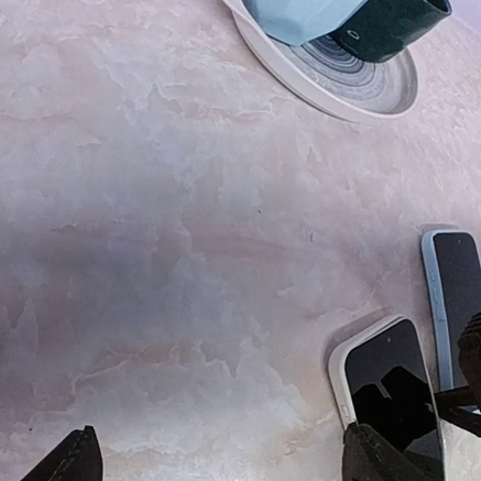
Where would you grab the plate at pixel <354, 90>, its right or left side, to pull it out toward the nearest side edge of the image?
right

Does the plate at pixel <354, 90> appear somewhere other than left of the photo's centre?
yes

